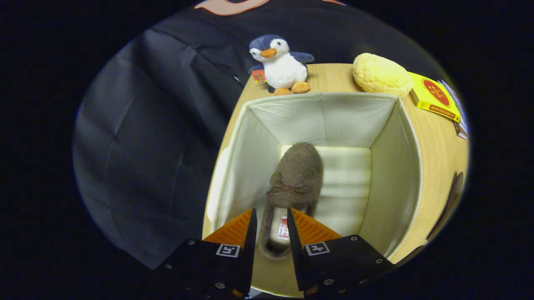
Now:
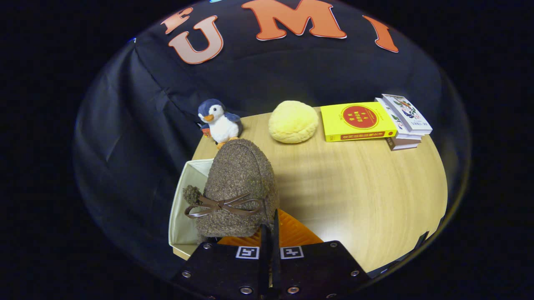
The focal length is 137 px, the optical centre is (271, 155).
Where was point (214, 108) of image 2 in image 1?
[278, 42]
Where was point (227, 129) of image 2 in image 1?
[294, 70]
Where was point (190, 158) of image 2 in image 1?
[225, 117]
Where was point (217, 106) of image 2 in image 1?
[282, 40]
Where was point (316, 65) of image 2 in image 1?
out of view
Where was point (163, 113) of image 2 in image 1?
[189, 68]
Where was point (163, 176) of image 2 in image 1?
[191, 141]
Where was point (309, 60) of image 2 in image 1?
out of view
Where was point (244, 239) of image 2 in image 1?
on the gripper
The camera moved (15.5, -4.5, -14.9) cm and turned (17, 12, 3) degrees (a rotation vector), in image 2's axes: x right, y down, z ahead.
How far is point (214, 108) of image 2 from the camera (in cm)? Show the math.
In image 1: (278, 42)
Lens distortion: too large to triangulate
Depth by eye ≈ 44.5 cm
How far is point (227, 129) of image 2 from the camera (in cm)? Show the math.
In image 1: (294, 70)
Lens distortion: too large to triangulate
Depth by eye ≈ 51.0 cm
